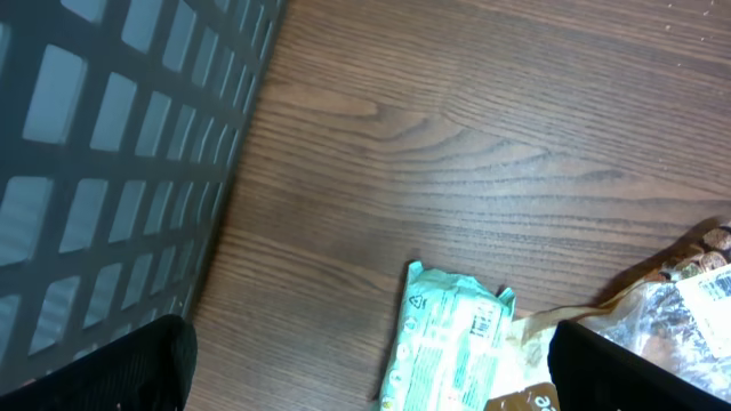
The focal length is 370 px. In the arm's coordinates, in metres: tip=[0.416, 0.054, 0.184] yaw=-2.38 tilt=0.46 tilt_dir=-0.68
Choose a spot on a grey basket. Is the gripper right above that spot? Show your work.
Grey basket: at (133, 73)
Spot straight below the gripper: (381, 251)
Offset right in the image ≈ -0.085 m
Offset up in the image ≈ 0.081 m
Image right, in the arm's axes = (cos(yaw), sin(yaw)) = (cos(-2.38), sin(-2.38)) = (-0.724, -0.690)
Image up, in the arm's axes = (-sin(yaw), cos(yaw)) = (0.690, -0.724)
Move = offset right × image right + offset up × image up = -0.085 × (-0.724, -0.690) + 0.081 × (0.690, -0.724) = (0.117, 0.000) m
Target = tip + move = (0.416, 0.054) + (0.117, 0.000) = (0.533, 0.054) m
Length of the move = √(0.117² + 0.000²) = 0.117 m
Lined up (within 0.02 m)? 0.117 ≥ 0.02, so no
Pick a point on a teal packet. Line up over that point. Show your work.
Teal packet: at (455, 319)
Spot straight below the gripper: (381, 251)
Offset right in the image ≈ 0.053 m
Offset up in the image ≈ -0.043 m
Image right, in the arm's axes = (cos(yaw), sin(yaw)) = (cos(-2.38), sin(-2.38)) = (-0.724, -0.690)
Image up, in the arm's axes = (-sin(yaw), cos(yaw)) = (0.690, -0.724)
Move = offset right × image right + offset up × image up = 0.053 × (-0.724, -0.690) + (-0.043) × (0.690, -0.724) = (-0.068, -0.005) m
Target = tip + move = (0.416, 0.054) + (-0.068, -0.005) = (0.348, 0.049) m
Length of the move = √((-0.068)² + (-0.005)²) = 0.068 m
Lined up before the move (within 0.02 m)? 0.068 ≥ 0.02, so no
